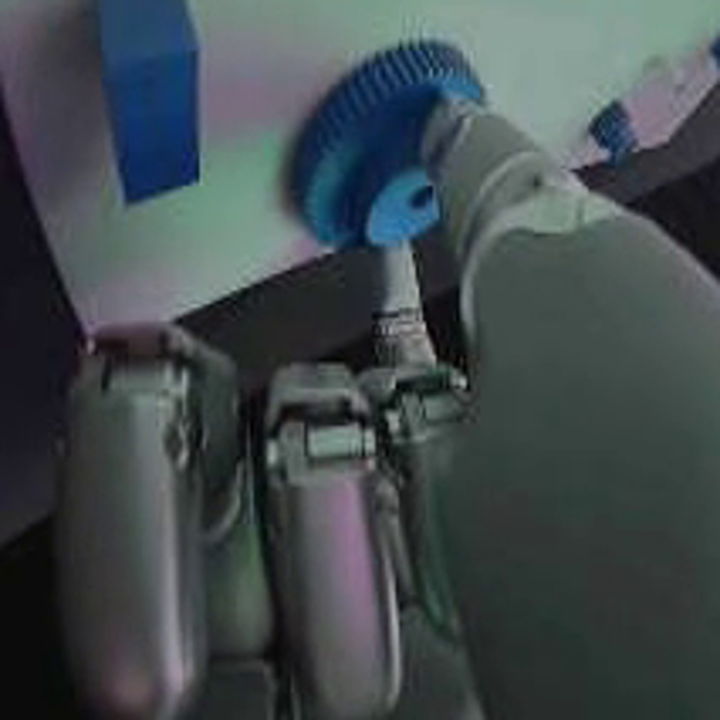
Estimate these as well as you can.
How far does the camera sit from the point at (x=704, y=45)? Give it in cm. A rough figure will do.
18
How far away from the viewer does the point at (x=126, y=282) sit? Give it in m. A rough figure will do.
0.12
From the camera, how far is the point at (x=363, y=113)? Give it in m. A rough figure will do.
0.10
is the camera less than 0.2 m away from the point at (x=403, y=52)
Yes
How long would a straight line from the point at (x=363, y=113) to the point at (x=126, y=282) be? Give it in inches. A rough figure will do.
3
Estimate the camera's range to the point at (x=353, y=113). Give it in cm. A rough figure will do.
10
